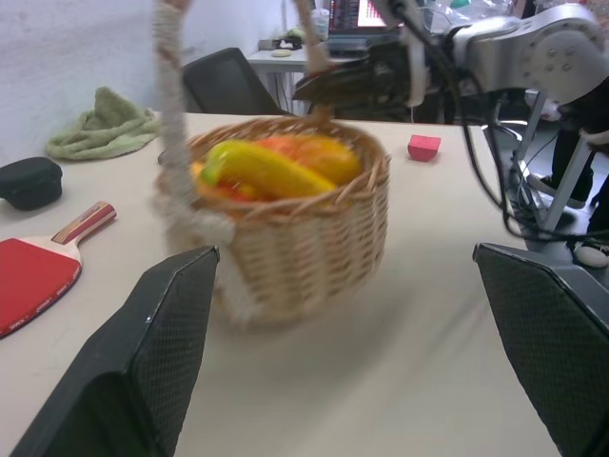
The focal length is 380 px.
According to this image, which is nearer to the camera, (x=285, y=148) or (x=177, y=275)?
(x=177, y=275)

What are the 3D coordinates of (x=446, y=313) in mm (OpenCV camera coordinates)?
(131, 77, 344)

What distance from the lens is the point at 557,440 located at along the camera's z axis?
0.070 metres

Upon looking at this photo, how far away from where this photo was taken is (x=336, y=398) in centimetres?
28.0

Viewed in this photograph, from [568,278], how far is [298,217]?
18.1 cm

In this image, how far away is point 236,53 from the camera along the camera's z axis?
1.203 metres

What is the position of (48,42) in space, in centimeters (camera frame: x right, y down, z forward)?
(-45.1, -33.3, 65.9)

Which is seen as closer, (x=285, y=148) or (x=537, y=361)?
(x=537, y=361)

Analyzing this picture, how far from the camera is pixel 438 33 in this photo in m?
0.316

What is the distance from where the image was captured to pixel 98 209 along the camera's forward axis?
49.9 cm

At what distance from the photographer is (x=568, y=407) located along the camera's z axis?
67 millimetres

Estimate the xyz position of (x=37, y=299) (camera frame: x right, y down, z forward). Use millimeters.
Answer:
(-275, 72, 387)

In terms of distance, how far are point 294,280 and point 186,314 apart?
195mm

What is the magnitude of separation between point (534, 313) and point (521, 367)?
0.013 metres

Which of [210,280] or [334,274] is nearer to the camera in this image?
[210,280]

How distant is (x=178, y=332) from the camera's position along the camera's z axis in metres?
0.071

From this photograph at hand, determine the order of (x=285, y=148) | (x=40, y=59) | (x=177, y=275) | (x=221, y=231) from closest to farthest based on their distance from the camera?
(x=177, y=275)
(x=221, y=231)
(x=285, y=148)
(x=40, y=59)

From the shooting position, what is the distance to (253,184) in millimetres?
288

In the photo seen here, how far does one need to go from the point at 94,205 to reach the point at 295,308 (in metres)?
0.363

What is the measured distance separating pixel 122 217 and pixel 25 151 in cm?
26.7

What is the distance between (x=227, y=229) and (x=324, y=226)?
6.5cm

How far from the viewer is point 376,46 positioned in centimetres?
30.2

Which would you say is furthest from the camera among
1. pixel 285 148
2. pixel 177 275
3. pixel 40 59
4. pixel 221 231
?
pixel 40 59
